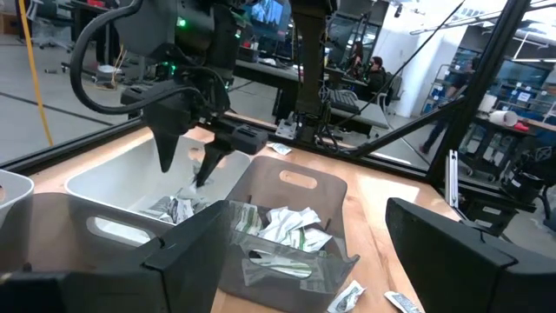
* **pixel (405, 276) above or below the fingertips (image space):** Below
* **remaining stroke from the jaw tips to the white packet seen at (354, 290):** 15.4 centimeters
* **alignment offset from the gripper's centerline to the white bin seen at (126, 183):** Left: 20.6 centimeters / down: 9.5 centimeters
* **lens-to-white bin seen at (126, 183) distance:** 35.4 centimeters
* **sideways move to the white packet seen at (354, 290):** Right: 7.4 centimeters
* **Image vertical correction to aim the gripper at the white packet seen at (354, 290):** Down
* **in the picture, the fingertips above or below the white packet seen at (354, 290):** Above
